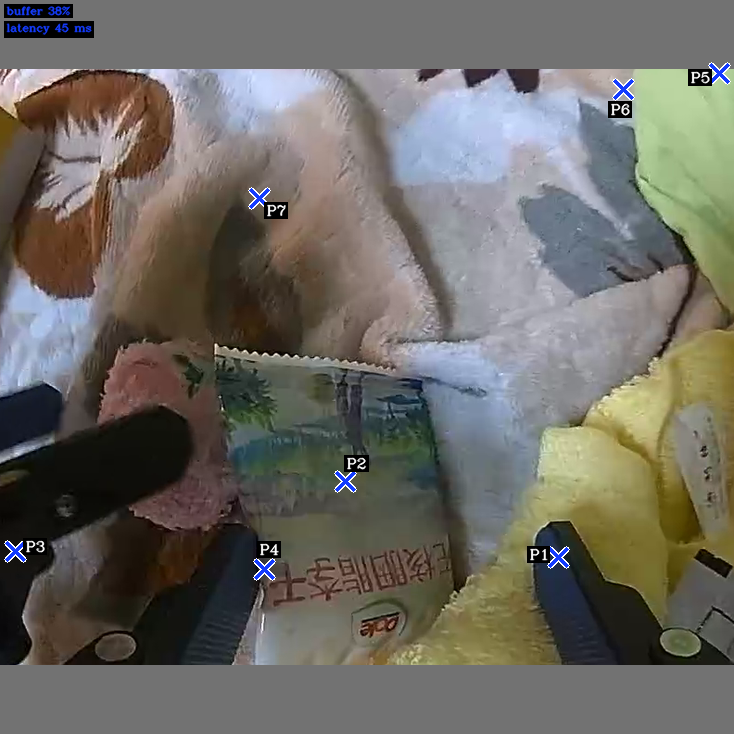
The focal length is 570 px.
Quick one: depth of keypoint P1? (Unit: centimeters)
Roughly 10.2 cm
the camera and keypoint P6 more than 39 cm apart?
No
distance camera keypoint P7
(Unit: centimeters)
Roughly 19.4 cm
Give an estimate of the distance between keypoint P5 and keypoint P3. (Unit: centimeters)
Roughly 21.1 cm
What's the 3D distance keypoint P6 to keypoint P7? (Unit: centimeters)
Roughly 13.6 cm
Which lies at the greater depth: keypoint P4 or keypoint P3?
Keypoint P4
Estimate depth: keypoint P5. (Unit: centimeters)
Roughly 13.4 cm
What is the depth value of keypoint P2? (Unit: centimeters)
Roughly 13.5 cm
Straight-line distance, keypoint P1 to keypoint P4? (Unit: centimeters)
Roughly 6.2 cm
